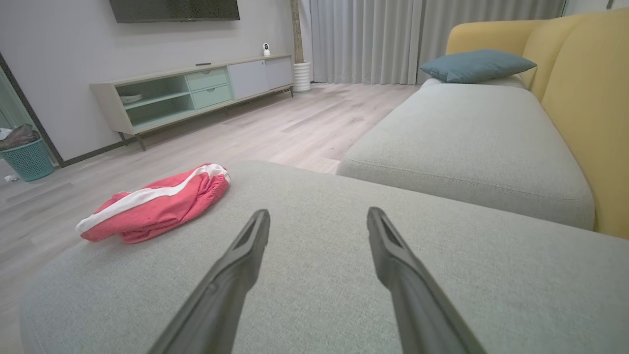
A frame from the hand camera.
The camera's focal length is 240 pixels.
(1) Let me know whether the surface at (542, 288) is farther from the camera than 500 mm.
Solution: No.
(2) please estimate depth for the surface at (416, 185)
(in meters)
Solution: Maybe 0.559 m.
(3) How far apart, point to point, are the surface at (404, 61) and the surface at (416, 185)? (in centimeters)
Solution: That's roughly 335.7 cm.
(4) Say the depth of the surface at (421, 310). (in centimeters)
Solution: Maybe 6.4 cm.
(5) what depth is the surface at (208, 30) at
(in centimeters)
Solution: Somewhere near 234.8 cm.
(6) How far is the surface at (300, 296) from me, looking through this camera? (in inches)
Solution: Its depth is about 10.1 in.
